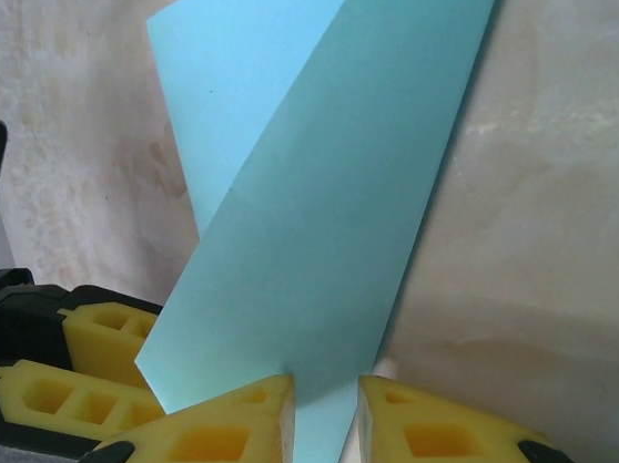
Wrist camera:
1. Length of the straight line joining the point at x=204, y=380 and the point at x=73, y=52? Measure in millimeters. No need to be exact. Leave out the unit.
172
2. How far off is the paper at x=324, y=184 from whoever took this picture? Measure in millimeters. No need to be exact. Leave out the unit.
77
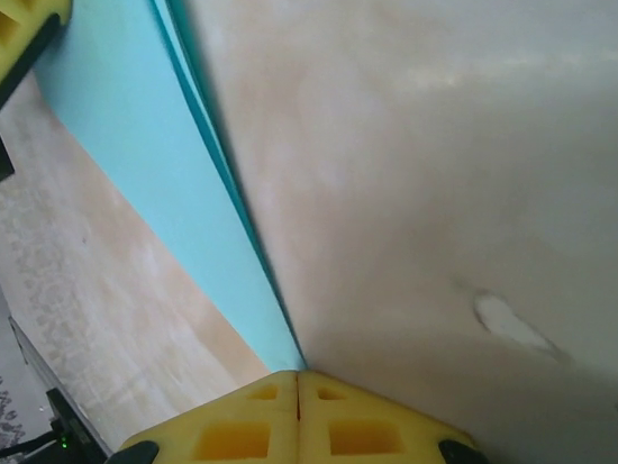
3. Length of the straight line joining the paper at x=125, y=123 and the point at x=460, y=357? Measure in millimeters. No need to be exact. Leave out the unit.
100
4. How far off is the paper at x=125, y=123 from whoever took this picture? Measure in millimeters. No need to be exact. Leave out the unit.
116
